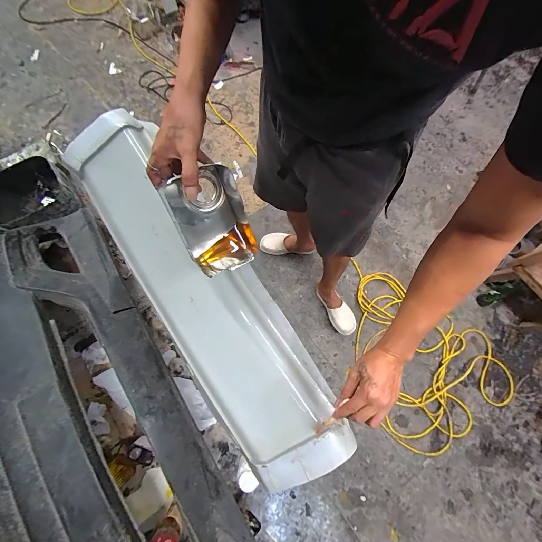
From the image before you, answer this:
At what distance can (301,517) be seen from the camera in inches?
43.62

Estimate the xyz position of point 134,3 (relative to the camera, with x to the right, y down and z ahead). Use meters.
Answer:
(-0.826, -1.620, 1.629)

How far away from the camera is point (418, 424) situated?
1.182 meters

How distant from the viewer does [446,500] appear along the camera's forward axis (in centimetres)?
112.9

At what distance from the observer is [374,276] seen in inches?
52.19

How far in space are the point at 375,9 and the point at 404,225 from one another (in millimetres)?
1299

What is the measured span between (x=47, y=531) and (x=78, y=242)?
86.3 cm

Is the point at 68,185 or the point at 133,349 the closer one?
the point at 133,349

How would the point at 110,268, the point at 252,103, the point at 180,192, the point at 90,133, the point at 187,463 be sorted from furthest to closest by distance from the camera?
1. the point at 252,103
2. the point at 110,268
3. the point at 187,463
4. the point at 90,133
5. the point at 180,192

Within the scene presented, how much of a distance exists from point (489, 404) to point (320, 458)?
1131 mm

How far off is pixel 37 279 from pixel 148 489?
97.3 cm

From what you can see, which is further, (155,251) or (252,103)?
(252,103)

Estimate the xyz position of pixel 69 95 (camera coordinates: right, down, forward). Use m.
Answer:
(-1.133, -0.989, 1.510)

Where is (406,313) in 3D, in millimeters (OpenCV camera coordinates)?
(218, 68, 430)

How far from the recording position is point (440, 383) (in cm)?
120.9

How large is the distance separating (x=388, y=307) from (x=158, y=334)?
3.635 ft

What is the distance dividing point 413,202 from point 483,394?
0.961 meters

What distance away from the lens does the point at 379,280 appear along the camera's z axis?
4.336 ft

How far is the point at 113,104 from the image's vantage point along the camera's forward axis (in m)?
1.536

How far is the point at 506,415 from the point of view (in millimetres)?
1195

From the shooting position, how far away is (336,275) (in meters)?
1.047

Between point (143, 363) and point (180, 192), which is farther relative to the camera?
point (143, 363)

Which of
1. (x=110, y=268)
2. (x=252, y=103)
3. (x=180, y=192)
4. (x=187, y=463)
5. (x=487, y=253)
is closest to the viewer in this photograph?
(x=487, y=253)
